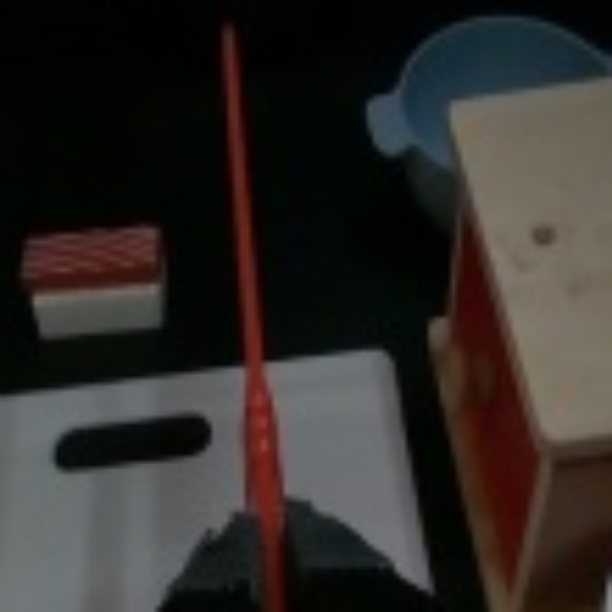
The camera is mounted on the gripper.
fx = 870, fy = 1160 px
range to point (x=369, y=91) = 60.4 centimeters
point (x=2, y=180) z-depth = 55.9 centimeters
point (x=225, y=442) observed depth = 43.6 centimeters
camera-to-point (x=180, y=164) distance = 56.5 centimeters
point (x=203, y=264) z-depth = 51.2 centimeters
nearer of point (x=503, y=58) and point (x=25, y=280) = Point (x=25, y=280)
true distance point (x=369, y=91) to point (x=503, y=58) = 9.4 centimeters
